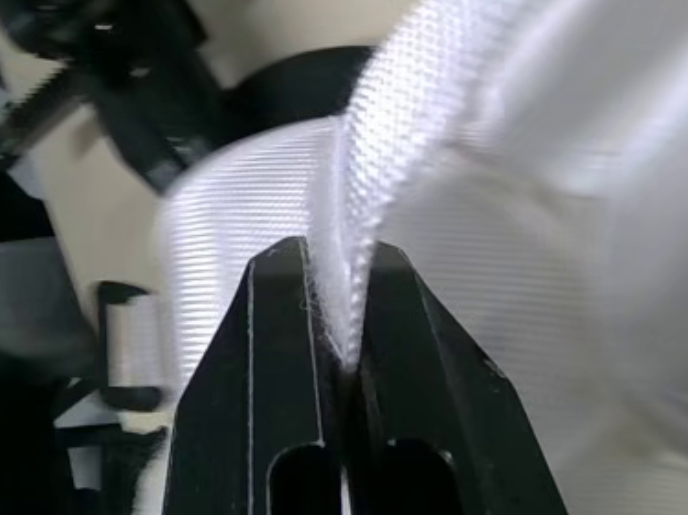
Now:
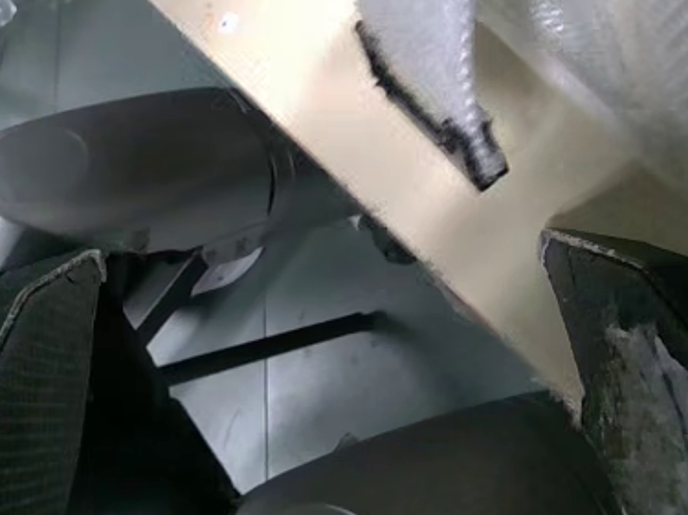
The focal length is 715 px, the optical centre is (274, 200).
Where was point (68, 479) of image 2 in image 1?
on the gripper
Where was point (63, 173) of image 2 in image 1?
[33, 295]
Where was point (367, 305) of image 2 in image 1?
hidden
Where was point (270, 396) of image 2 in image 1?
hidden
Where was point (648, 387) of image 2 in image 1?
on the gripper
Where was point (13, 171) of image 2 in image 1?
out of view
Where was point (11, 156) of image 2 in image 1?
out of view
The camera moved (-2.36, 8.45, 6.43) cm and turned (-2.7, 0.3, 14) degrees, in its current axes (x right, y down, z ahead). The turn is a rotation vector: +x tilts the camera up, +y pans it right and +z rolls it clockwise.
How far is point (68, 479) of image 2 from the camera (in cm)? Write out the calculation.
Same point in image 1: it moves with the camera, so can't triangulate
Depth by eye ≈ 8.6 cm
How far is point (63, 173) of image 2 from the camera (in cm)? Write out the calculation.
Same point in image 1: (33, 295)
Lens distortion: small
Without the rotation = (33, 295) rotated by (2.7, -0.3, -14) degrees = (56, 317)
Disparity in y = 317 − 173 = 144 px
Pixels from centre = 317 − 200 = 117 px
Depth = (focal length × move down − pixels from centre × move ahead) / disparity = (715 × 8.45 − 117 × 6.43) / 144 = (6041.75 − 752.31) / 144 = 5289.44 / 144 = 36.7 cm
